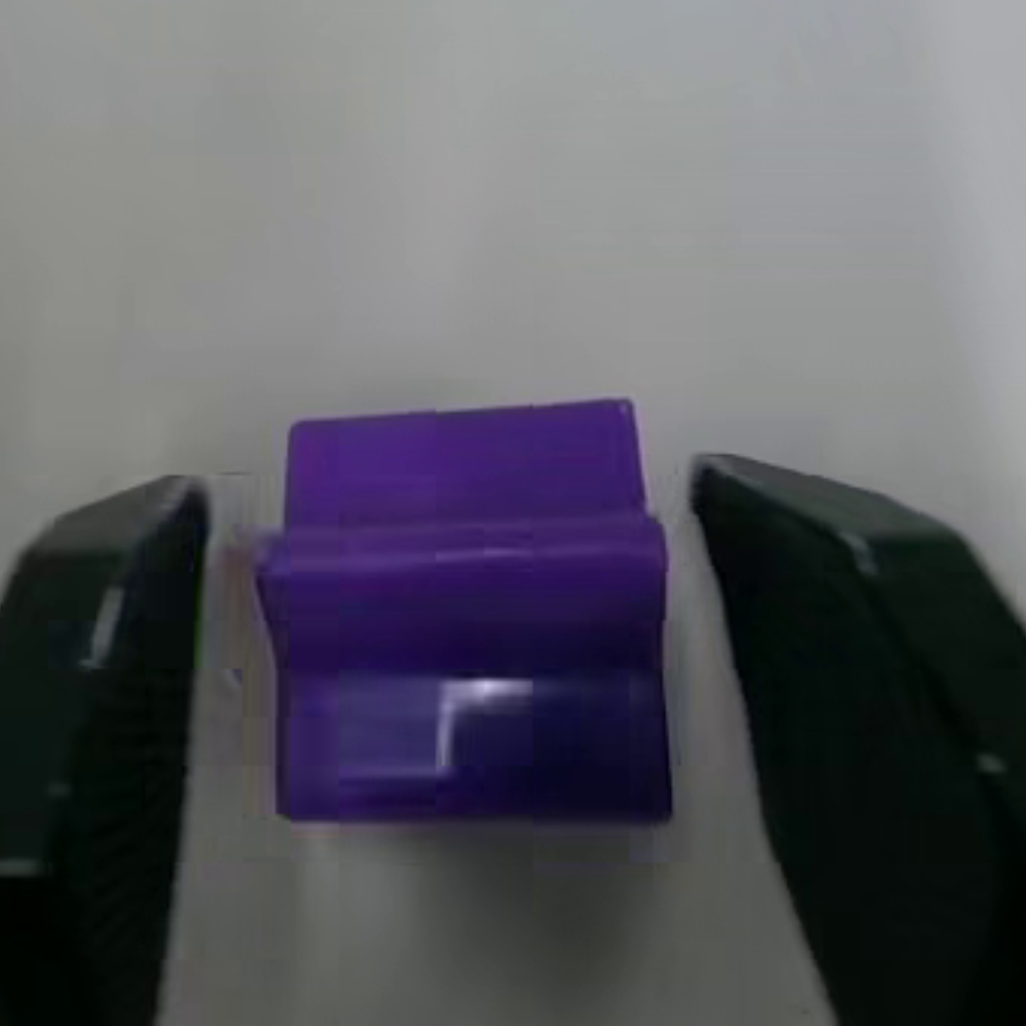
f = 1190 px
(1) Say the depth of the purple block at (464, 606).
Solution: 9.1 cm
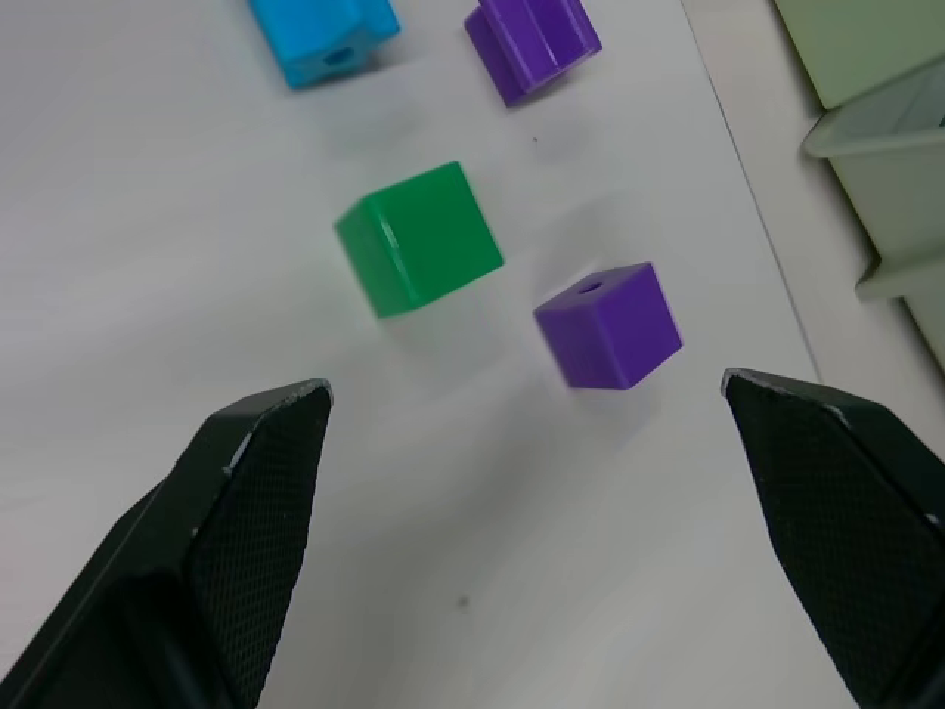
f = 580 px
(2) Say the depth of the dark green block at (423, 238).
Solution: 13.8 cm
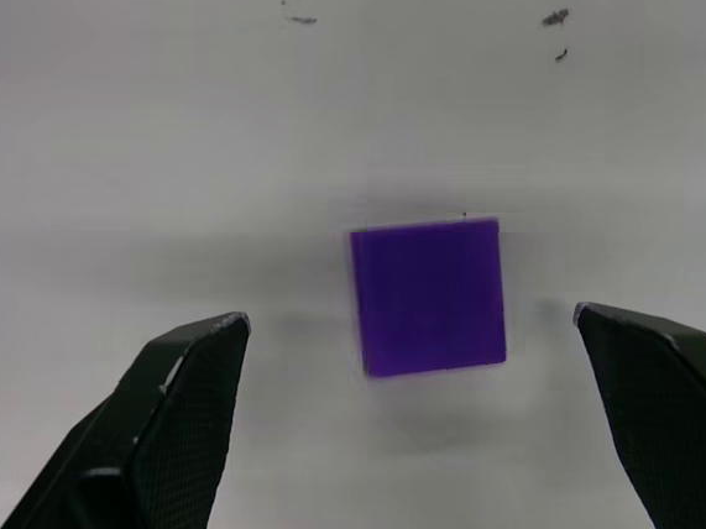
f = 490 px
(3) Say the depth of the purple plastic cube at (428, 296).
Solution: 10.6 cm
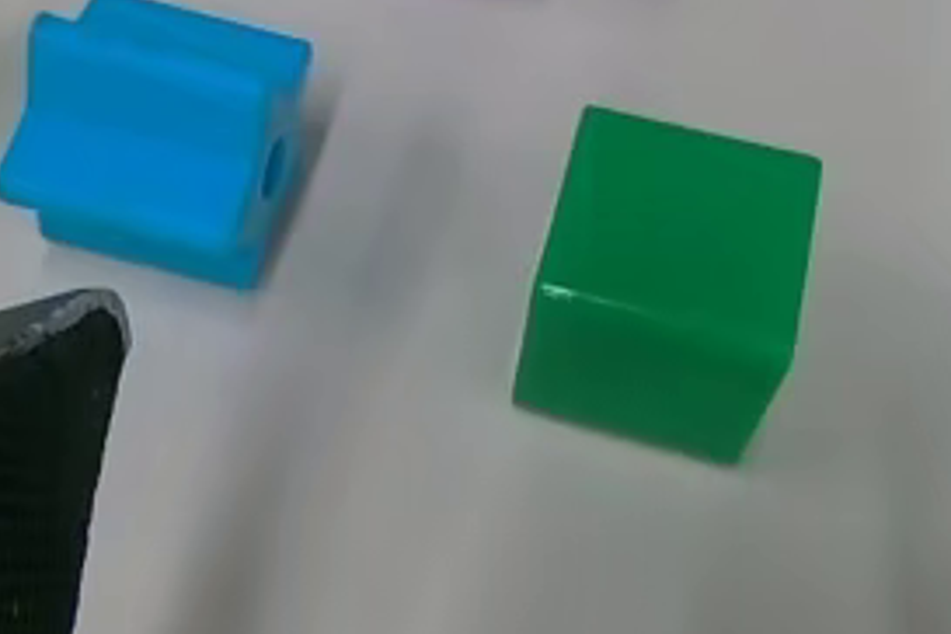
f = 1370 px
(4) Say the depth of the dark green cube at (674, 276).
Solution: 14.8 cm
